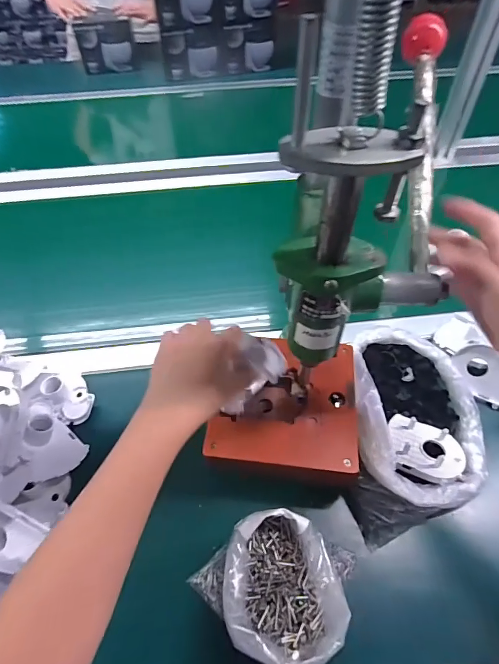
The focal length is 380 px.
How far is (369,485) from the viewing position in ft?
1.28

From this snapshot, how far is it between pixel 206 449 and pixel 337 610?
0.565ft

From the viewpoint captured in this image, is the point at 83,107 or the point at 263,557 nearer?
the point at 263,557

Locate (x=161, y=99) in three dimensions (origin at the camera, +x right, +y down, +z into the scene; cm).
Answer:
(-33.4, -88.3, 145.2)

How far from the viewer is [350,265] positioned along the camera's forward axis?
25.4 cm

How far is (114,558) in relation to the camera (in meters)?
0.27

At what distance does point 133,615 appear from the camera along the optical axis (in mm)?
333

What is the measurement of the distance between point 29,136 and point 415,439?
164.3cm

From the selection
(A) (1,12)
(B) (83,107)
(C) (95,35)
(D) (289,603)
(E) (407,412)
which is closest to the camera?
(D) (289,603)

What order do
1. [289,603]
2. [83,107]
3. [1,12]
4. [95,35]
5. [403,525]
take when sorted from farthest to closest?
[1,12], [83,107], [95,35], [403,525], [289,603]

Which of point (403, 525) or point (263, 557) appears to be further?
point (403, 525)

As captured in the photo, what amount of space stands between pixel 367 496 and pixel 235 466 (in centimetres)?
14.1

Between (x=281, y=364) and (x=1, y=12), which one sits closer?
(x=281, y=364)

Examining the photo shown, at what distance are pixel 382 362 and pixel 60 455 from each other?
1.282 ft

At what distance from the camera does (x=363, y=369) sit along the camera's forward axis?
44.6 cm

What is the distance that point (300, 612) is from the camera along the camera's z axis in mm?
319

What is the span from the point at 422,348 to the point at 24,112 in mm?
1533

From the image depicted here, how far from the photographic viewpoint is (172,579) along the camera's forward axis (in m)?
0.36

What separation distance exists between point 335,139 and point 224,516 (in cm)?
36.6

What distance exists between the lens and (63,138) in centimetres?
145.5

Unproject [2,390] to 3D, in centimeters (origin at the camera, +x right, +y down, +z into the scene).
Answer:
(-26.2, 6.2, 40.7)

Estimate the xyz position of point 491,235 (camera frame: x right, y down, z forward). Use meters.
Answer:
(0.191, -0.077, 0.303)

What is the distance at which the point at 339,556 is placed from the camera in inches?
14.20
